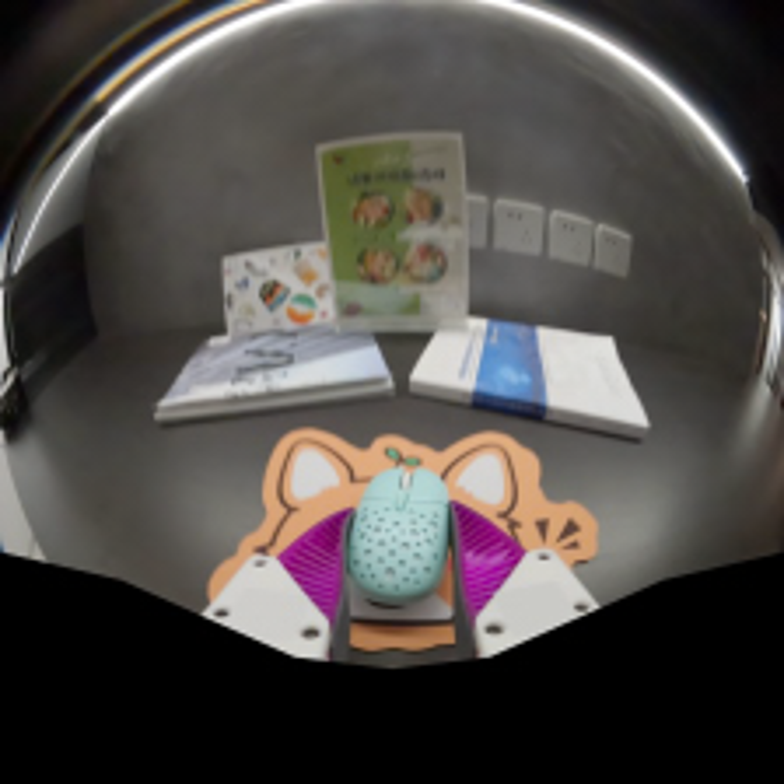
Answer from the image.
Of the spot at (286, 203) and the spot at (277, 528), the spot at (286, 203) is higher.
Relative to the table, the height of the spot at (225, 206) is 0.252 metres.
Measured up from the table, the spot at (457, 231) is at 0.171 metres.
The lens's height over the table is 0.195 metres.
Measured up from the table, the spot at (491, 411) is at 0.000 metres.
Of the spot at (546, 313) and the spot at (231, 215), the spot at (231, 215) is higher.
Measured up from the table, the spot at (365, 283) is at 0.087 metres.
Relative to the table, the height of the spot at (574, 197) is 0.268 metres.
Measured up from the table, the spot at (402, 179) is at 0.248 metres.
